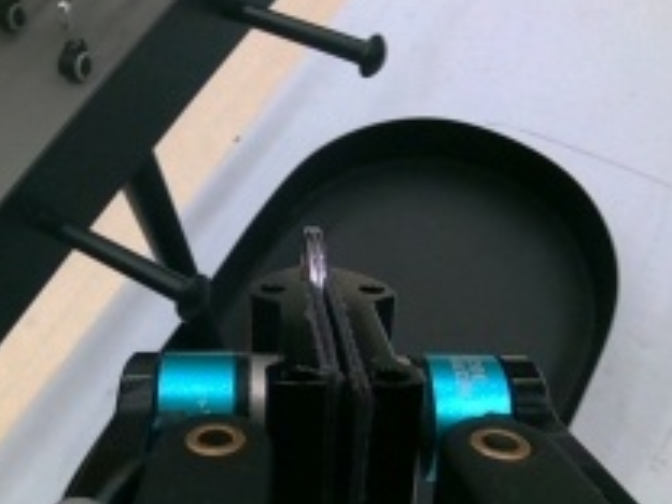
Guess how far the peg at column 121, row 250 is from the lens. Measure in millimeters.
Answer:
around 139 mm
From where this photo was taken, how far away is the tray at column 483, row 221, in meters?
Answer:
around 0.346 m
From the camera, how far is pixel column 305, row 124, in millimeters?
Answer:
around 379 mm
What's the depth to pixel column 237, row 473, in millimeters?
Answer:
around 66 mm
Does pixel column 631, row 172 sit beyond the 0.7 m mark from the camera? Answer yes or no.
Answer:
no
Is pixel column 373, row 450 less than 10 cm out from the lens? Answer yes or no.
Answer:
yes
